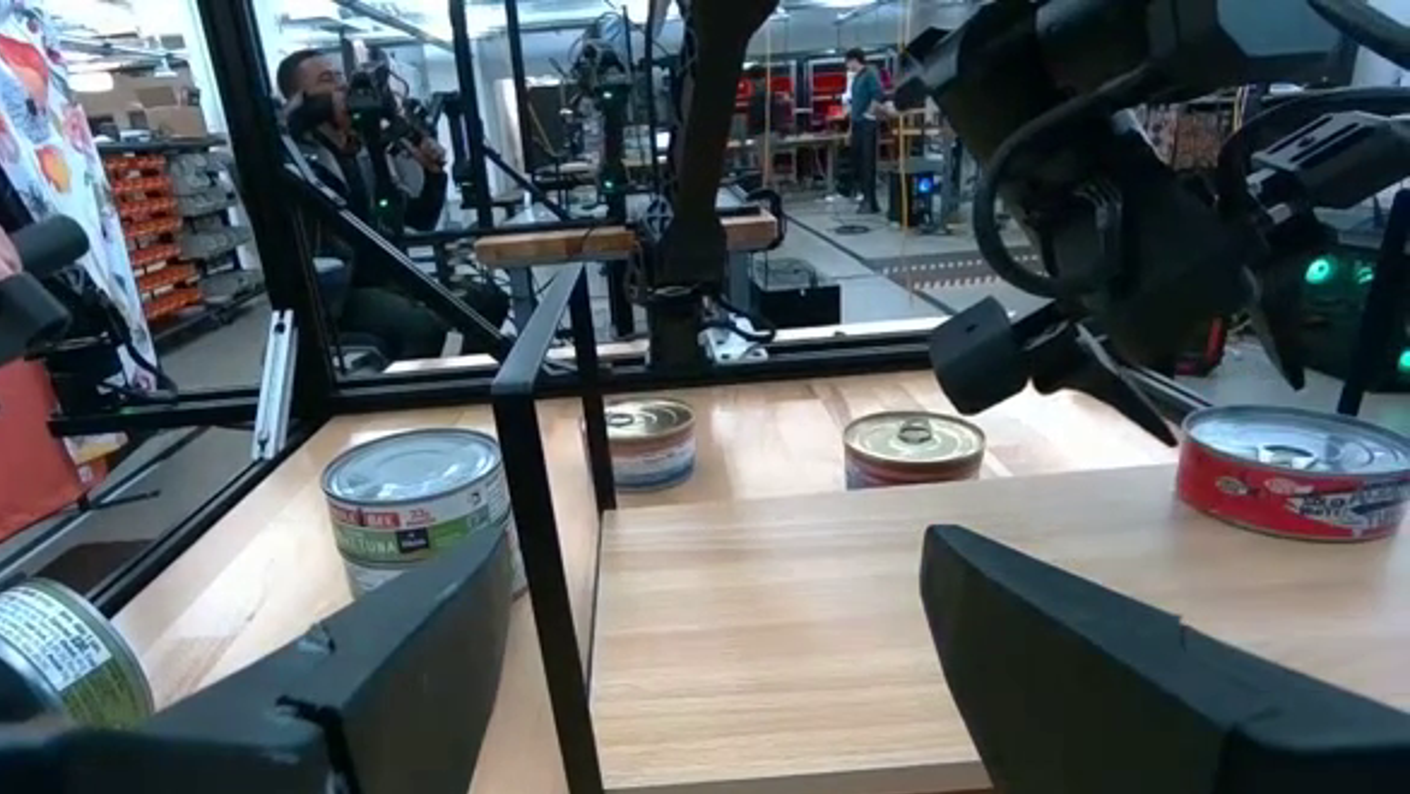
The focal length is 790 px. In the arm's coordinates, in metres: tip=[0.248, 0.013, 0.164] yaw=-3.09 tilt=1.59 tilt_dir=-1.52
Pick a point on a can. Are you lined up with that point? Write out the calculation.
Can: pixel (1295, 472)
Spot straight below the gripper: below the picture
Offset right in the picture ≈ 0.264 m
Offset up in the picture ≈ 0.214 m
Picture right, in the arm's axes = (cos(yaw), sin(yaw)) = (cos(-3.09), sin(-3.09)) = (-0.999, -0.052)
Picture up, in the arm's axes = (-sin(yaw), cos(yaw)) = (0.052, -0.999)
Move = offset right × picture right + offset up × picture up = 0.264 × (-0.999, -0.052) + 0.214 × (0.052, -0.999) = (-0.253, -0.228) m
New position = tip + move = (0.248, 0.013) + (-0.253, -0.228) = (-0.005, -0.215) m
Length of the move = √((-0.253)² + (-0.228)²) = 0.341 m
Lined up (within 0.02 m)? 0.341 ≥ 0.02, so no
